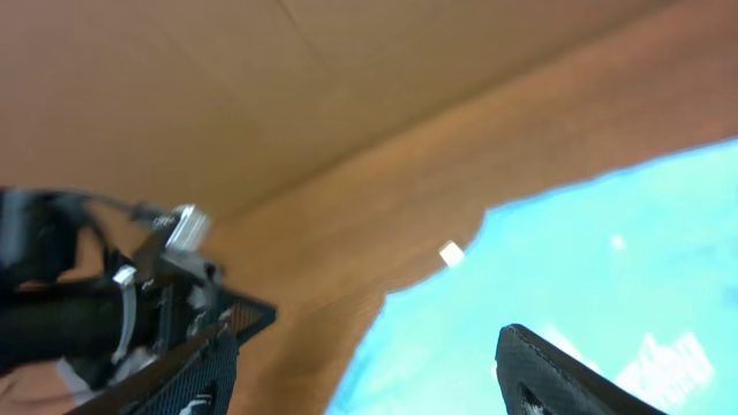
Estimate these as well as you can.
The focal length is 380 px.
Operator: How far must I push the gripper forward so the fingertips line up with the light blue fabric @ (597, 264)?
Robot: Around 12.0 in.
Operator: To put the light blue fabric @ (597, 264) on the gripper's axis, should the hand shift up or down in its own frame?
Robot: Down.
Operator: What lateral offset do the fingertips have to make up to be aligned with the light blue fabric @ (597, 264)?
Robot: 10.8 in to the right.
